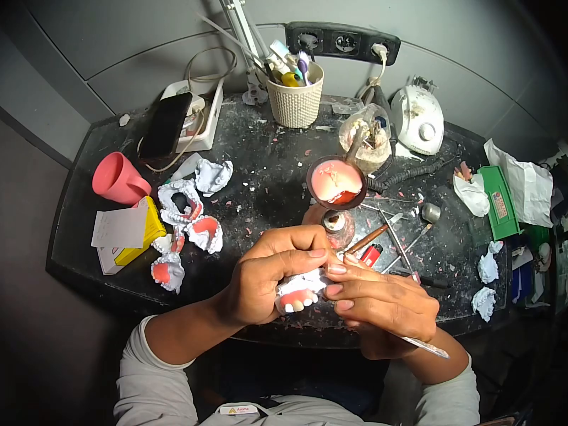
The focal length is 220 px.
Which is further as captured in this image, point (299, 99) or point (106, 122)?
point (106, 122)

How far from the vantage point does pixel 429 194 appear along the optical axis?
1.154ft

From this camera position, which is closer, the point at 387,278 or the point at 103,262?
the point at 387,278

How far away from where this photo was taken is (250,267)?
0.167 meters

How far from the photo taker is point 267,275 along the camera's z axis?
165 mm

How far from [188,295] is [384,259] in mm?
336

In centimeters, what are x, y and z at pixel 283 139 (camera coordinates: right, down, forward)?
(0.1, -13.8, 39.4)

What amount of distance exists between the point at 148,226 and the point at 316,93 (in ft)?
1.171

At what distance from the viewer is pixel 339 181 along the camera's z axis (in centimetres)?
25.4

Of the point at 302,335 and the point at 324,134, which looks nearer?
the point at 302,335

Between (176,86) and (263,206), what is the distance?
1.161 ft

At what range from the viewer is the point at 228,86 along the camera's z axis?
42.6cm

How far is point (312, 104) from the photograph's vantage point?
1.125 ft

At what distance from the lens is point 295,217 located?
345 millimetres

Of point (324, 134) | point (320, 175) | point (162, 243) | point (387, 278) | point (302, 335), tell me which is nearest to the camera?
point (387, 278)

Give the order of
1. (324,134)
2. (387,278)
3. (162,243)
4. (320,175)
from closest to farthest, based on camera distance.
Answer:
(387,278) → (320,175) → (162,243) → (324,134)

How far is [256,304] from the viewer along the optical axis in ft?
0.538

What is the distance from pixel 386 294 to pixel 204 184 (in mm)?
317

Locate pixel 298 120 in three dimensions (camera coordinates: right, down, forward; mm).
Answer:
(29, -168, 372)

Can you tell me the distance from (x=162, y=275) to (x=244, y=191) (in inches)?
7.71

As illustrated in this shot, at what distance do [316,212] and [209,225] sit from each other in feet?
0.536

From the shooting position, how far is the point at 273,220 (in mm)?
345

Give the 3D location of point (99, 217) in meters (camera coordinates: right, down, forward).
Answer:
(-0.363, 0.003, 0.320)
